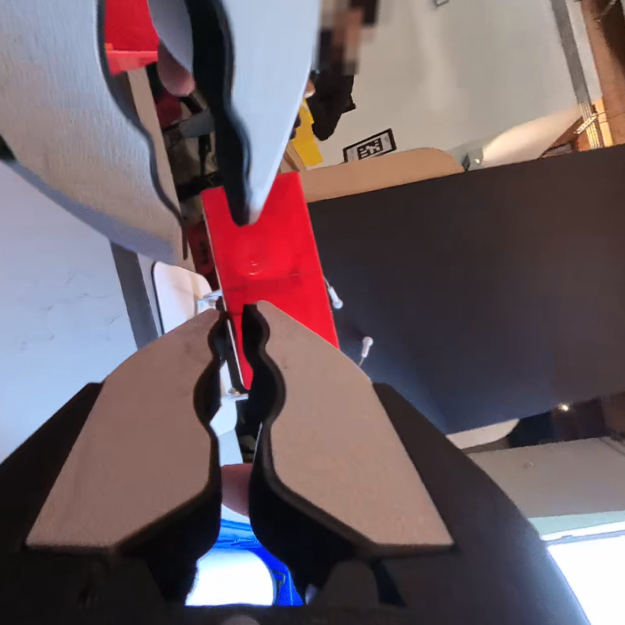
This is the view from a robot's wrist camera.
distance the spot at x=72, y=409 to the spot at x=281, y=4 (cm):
9
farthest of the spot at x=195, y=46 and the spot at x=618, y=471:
spot at x=618, y=471
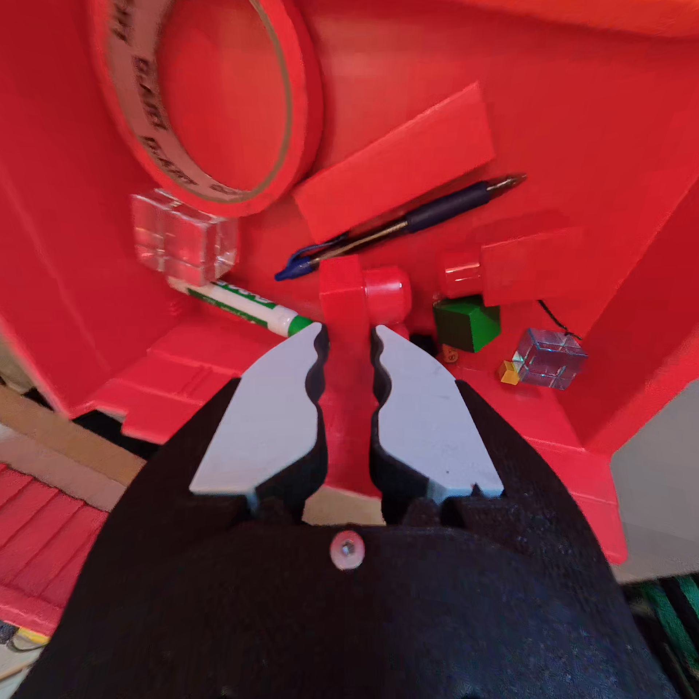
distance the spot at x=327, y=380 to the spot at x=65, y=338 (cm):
13
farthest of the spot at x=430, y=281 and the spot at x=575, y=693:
spot at x=430, y=281
